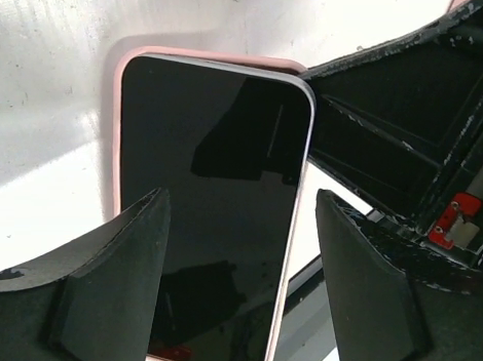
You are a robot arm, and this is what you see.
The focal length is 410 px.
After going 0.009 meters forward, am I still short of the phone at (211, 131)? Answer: Yes
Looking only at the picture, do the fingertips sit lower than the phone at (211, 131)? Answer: Yes
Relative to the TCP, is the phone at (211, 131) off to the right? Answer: No
